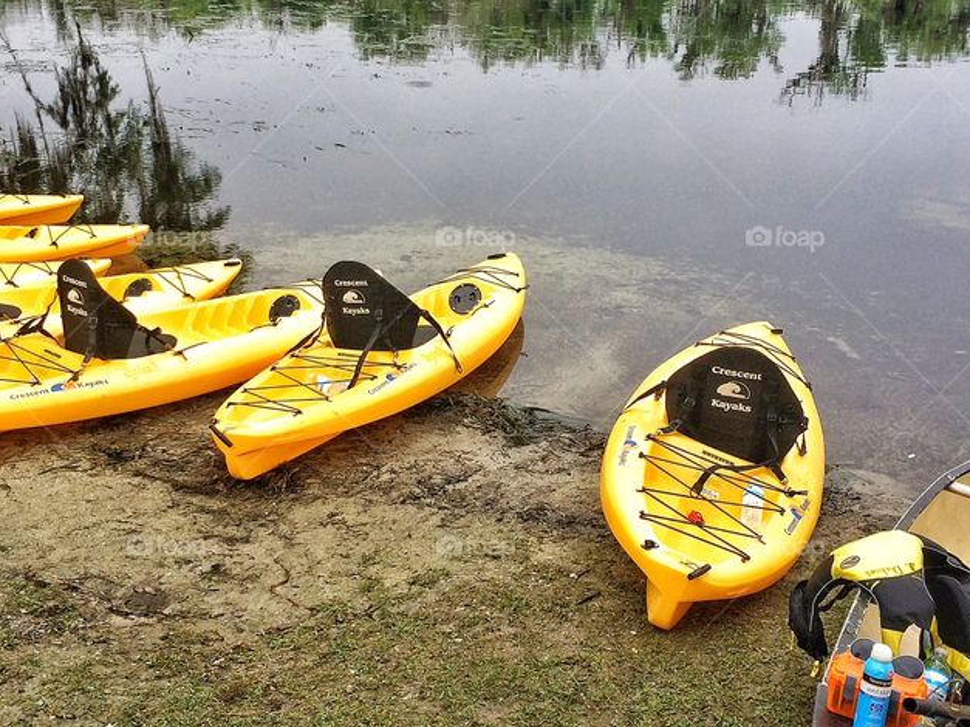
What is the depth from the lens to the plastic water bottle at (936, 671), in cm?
456.6
